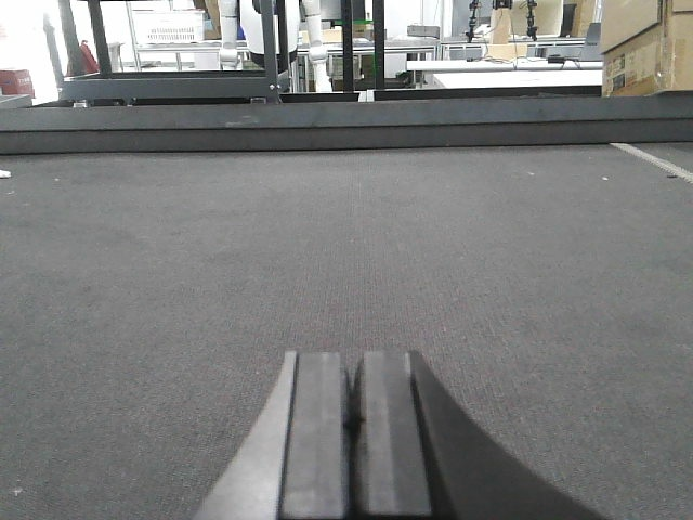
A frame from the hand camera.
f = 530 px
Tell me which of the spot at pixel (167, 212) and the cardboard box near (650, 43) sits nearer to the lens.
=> Looks like the spot at pixel (167, 212).
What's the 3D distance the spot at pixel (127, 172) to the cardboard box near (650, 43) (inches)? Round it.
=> Roughly 34 in.
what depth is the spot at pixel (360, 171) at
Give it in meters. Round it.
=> Roughly 0.80 m from the viewpoint.
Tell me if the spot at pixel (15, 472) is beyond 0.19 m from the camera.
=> Yes.
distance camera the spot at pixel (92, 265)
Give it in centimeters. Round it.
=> About 52 cm from the camera.
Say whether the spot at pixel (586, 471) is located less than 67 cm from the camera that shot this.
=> Yes.
